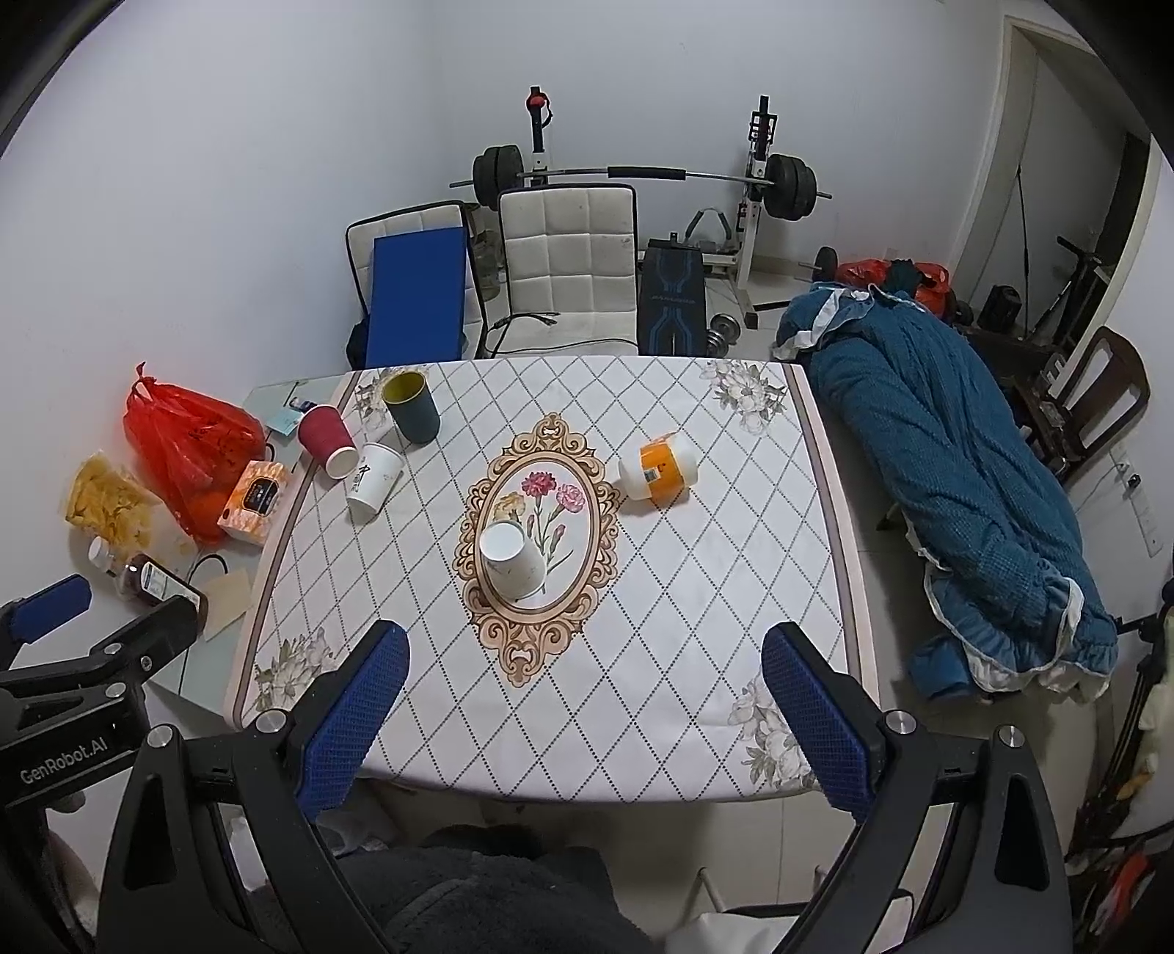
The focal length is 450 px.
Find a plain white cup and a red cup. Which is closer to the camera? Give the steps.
Plain white cup: at (515, 564), depth ≈ 51.6 cm
Red cup: at (323, 435), depth ≈ 67.7 cm
Depths: 51.6 < 67.7
Closer to the camera: plain white cup
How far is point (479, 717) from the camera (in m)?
0.471
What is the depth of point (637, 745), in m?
0.444
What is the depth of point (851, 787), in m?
0.064
